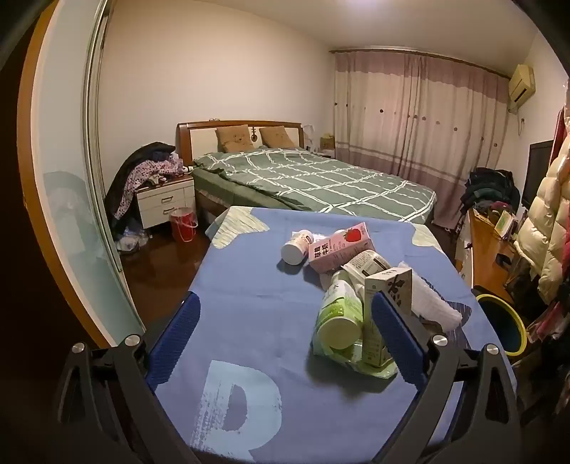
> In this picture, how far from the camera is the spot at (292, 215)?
Roughly 60.8 cm from the viewpoint.
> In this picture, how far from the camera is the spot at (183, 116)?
Roughly 194.7 cm from the viewpoint.
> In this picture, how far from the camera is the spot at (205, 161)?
Roughly 206.7 cm from the viewpoint.
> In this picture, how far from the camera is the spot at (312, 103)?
Roughly 311.5 cm from the viewpoint.
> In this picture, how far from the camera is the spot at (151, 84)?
Roughly 153.4 cm from the viewpoint.
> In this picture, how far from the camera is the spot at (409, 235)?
Roughly 56.8 cm from the viewpoint.
